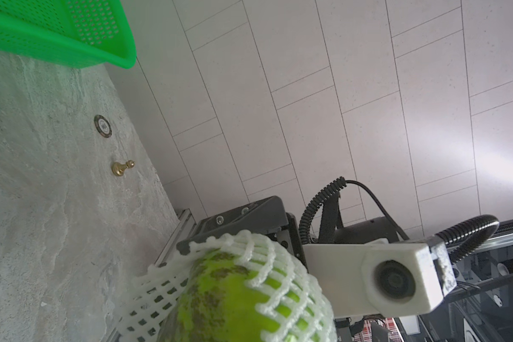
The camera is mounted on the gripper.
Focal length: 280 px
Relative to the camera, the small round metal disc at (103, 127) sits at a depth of 51.8 centimeters.
